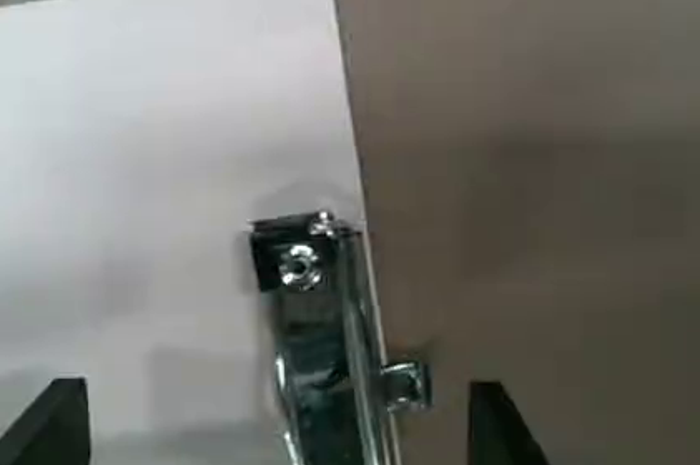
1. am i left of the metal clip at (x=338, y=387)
yep
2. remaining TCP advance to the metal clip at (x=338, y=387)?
approx. 0.9 centimetres
